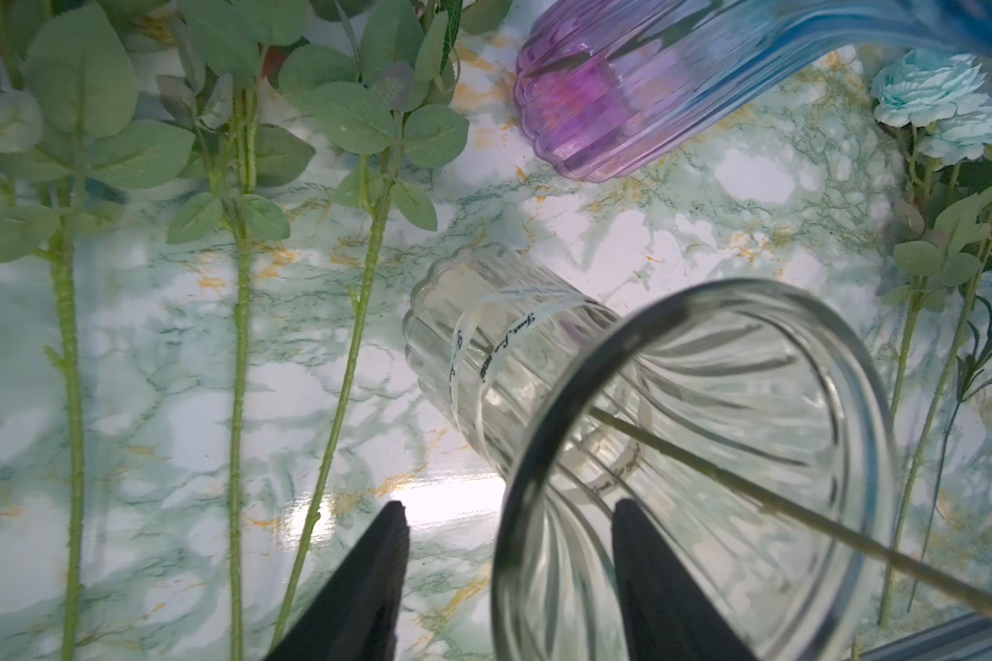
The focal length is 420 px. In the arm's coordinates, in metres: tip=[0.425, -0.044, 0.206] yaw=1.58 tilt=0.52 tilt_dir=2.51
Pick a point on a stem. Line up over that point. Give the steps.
Stem: pixel (386, 197)
Going straight down, the gripper lands at: (411, 357)
Gap right in the picture ≈ -0.016 m
Gap up in the picture ≈ 0.090 m
Picture right, in the arm's axes = (cos(yaw), sin(yaw)) = (cos(1.58), sin(1.58)) = (-0.009, 1.000)
Picture up, in the arm's axes = (-sin(yaw), cos(yaw)) = (-1.000, -0.009)
Move = gap right × picture right + gap up × picture up = -0.016 × (-0.009, 1.000) + 0.090 × (-1.000, -0.009) = (-0.090, -0.017) m
Target = tip + move = (0.425, -0.044) + (-0.090, -0.017) = (0.335, -0.061) m
Length of the move = √((-0.090)² + (-0.017)²) = 0.092 m
Already lined up (within 0.02 m)? 0.092 ≥ 0.02, so no
